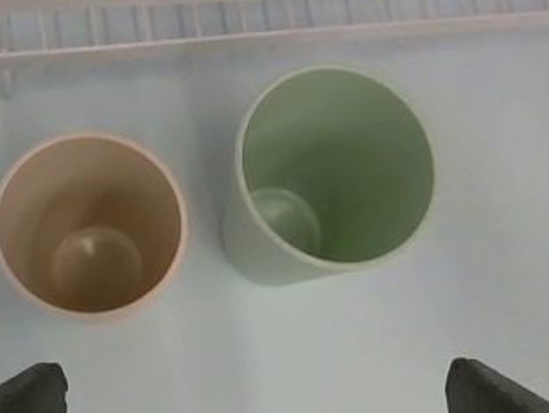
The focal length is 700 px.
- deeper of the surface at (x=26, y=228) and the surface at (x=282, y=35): The surface at (x=282, y=35)
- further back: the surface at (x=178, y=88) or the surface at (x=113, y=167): The surface at (x=178, y=88)
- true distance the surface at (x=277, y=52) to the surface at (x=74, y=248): 17.0 cm
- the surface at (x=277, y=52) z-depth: 43.8 cm
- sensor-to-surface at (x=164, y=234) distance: 32.8 cm
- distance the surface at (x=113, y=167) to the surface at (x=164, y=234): 3.8 cm
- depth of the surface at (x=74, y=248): 37.9 cm
